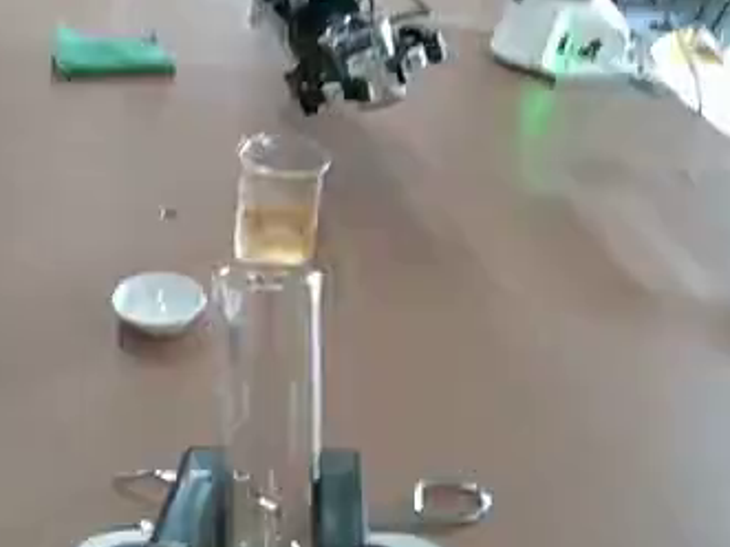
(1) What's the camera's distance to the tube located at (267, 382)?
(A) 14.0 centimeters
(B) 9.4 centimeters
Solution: A
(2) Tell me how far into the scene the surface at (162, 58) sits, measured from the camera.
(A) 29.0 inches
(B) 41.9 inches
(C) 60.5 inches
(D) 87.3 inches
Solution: B
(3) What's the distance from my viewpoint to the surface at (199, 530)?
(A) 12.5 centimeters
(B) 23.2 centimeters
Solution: A
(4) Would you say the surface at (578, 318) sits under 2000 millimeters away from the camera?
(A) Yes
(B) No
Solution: A
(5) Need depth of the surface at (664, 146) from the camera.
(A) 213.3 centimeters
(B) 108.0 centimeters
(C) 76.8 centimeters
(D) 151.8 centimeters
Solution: B
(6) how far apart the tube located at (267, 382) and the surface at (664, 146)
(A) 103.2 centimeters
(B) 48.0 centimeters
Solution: A
